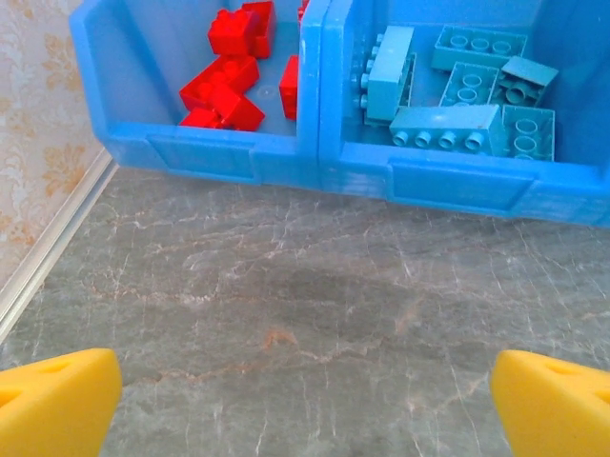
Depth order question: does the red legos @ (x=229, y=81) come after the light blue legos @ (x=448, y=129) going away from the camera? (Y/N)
Y.
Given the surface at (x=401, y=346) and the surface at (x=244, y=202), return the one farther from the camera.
Of the pair the surface at (x=401, y=346) and the surface at (x=244, y=202), the one farther out is the surface at (x=244, y=202).
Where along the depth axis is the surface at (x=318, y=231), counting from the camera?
From the lens, the surface at (x=318, y=231) is about 25.1 cm away.
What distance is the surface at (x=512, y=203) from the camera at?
The estimated depth of the surface at (x=512, y=203) from the camera is 20.3 cm.
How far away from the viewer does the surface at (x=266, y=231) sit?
The camera is separated from the surface at (x=266, y=231) by 25.6 cm.
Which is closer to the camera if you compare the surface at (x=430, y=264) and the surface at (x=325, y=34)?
Between the surface at (x=430, y=264) and the surface at (x=325, y=34), the one that comes first in depth is the surface at (x=325, y=34).
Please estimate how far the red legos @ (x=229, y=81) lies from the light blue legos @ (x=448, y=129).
The distance separating the red legos @ (x=229, y=81) and the light blue legos @ (x=448, y=129) is roughly 17.8 cm.
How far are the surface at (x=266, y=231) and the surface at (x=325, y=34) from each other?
A straight line from the surface at (x=266, y=231) to the surface at (x=325, y=34) would be 12.7 cm long.
